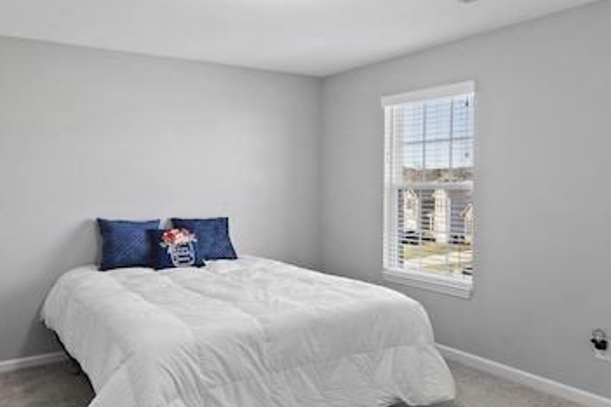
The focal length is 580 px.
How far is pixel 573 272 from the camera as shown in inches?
136

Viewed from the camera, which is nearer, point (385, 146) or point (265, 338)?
point (265, 338)

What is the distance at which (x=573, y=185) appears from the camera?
346cm

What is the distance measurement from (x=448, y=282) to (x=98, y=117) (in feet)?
9.25

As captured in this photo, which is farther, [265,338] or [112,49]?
[112,49]

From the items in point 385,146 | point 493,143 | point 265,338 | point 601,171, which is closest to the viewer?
point 265,338

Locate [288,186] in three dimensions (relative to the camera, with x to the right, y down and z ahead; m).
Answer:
(-0.16, -0.14, 5.26)

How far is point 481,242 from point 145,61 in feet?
9.20

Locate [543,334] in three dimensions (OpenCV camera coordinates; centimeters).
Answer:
(146, 81, 357)

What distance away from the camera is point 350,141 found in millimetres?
5129

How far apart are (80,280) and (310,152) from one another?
251 centimetres

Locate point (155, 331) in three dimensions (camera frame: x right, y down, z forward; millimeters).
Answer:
(-658, 563, 2491)

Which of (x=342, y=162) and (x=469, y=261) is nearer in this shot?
(x=469, y=261)

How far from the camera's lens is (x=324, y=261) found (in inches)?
213

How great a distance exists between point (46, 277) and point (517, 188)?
3252 millimetres

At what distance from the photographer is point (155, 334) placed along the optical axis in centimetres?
245

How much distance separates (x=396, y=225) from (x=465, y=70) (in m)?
1.32

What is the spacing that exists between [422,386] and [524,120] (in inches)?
70.4

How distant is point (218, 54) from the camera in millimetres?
4550

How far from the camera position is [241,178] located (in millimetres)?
4990

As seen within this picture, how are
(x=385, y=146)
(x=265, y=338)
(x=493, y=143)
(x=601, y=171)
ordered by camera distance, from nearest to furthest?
(x=265, y=338) → (x=601, y=171) → (x=493, y=143) → (x=385, y=146)

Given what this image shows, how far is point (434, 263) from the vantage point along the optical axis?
4.43 meters

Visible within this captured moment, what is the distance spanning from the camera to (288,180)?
17.3 feet
